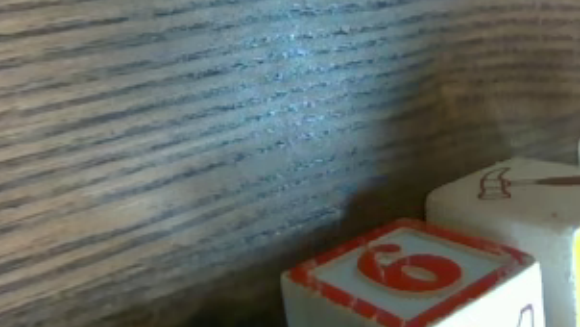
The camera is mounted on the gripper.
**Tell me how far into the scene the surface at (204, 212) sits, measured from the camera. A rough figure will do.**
10cm

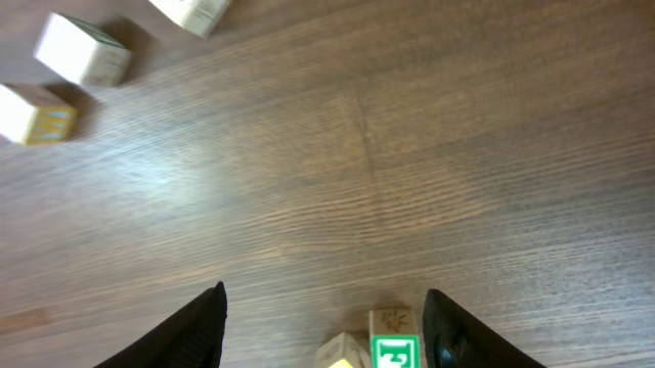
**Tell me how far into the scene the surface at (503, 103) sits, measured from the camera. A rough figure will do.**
20cm

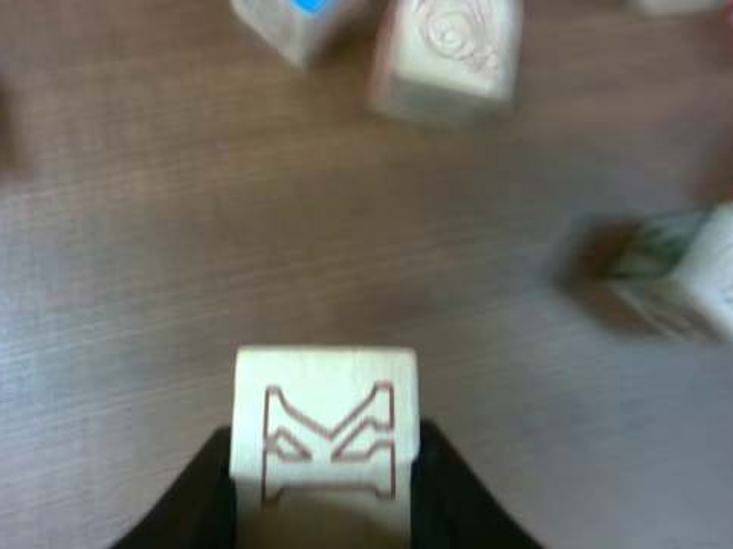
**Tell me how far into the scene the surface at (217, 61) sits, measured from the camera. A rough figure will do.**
16cm

